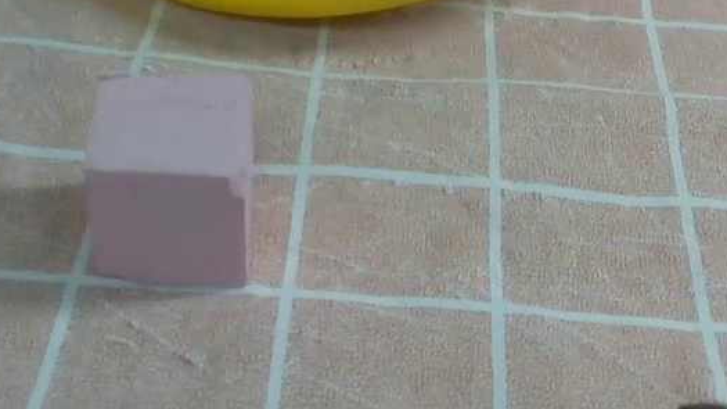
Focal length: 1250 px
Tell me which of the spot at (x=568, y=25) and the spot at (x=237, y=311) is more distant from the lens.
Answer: spot at (x=568, y=25)
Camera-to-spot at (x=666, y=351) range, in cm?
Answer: 27.9
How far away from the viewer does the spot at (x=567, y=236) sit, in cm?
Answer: 30.4
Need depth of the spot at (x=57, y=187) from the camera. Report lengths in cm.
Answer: 30.8
